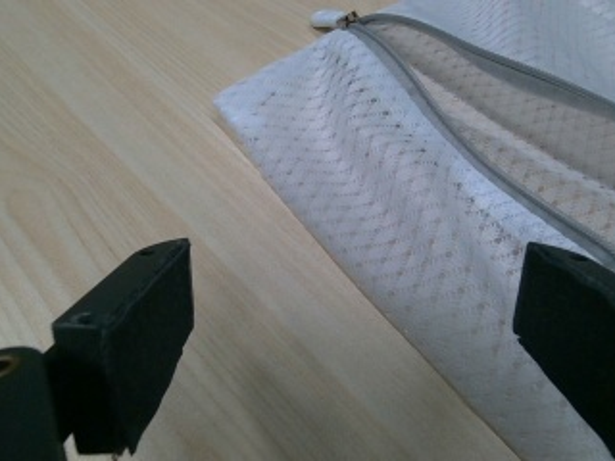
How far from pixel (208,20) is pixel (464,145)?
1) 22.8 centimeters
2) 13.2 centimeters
2
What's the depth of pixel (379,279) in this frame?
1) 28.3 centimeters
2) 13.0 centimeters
2
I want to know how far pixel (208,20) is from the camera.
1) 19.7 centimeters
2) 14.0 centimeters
1
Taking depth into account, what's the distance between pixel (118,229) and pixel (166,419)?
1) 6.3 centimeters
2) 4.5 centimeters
1
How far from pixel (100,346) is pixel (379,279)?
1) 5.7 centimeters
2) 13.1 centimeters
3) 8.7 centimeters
3
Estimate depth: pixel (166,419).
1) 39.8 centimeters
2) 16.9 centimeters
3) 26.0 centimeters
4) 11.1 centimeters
4
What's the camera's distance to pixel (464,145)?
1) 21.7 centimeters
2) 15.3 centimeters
2
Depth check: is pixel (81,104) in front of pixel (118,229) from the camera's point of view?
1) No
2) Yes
1
